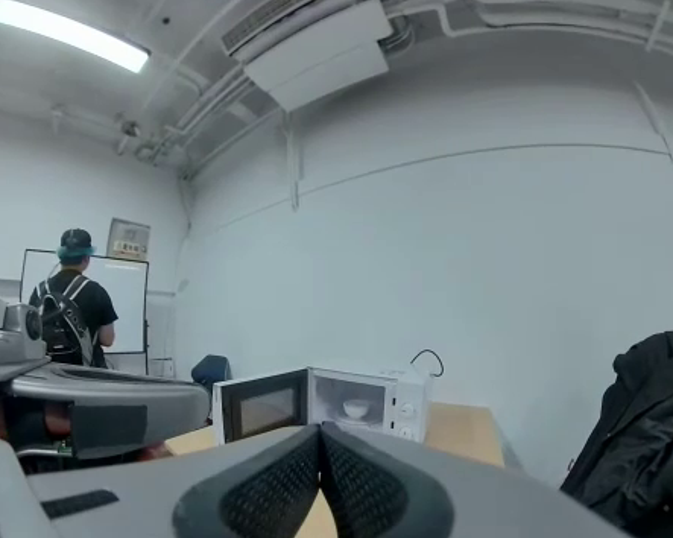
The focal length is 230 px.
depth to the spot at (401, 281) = 1.22 meters.
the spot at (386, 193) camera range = 1.37 meters.
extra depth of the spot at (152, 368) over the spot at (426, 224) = 0.64 meters.
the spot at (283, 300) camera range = 1.57 meters.
